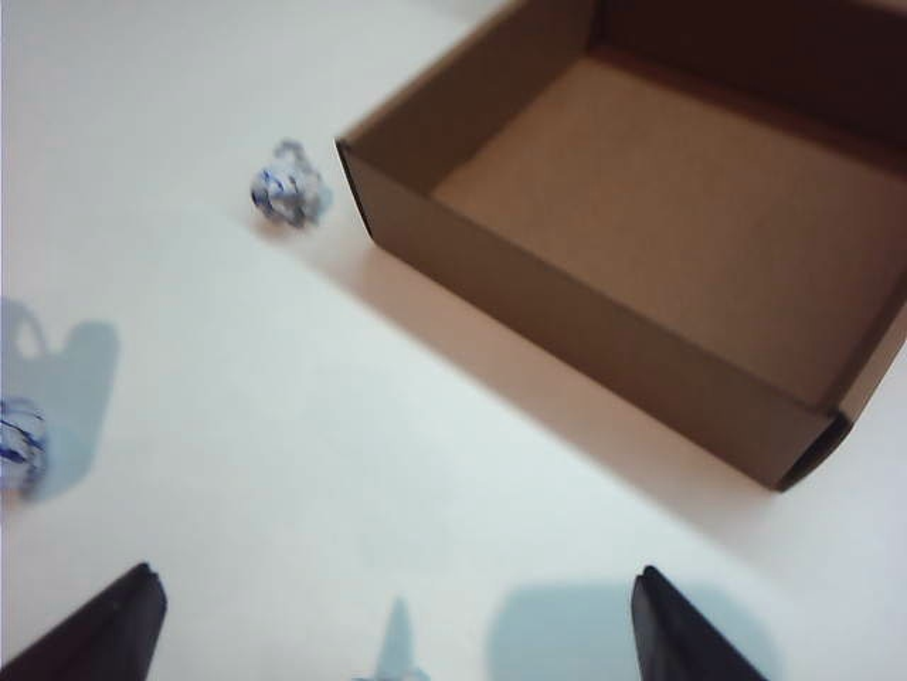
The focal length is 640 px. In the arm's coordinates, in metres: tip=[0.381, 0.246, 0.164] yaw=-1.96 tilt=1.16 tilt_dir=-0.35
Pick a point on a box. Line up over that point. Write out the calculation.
Box: pixel (567, 319)
Spot straight below the gripper: below the image
Gap right in the image ≈ 0.036 m
Gap up in the image ≈ 0.114 m
Image right, in the arm's axes = (cos(yaw), sin(yaw)) = (cos(-1.96), sin(-1.96)) = (-0.379, -0.925)
Image up, in the arm's axes = (-sin(yaw), cos(yaw)) = (0.925, -0.379)
Move = gap right × image right + gap up × image up = 0.036 × (-0.379, -0.925) + 0.114 × (0.925, -0.379) = (0.092, -0.077) m
New position = tip + move = (0.381, 0.246) + (0.092, -0.077) = (0.473, 0.169) m
Length of the move = √(0.092² + (-0.077)²) = 0.120 m
Already lined up (within 0.02 m)? 0.120 ≥ 0.02, so no
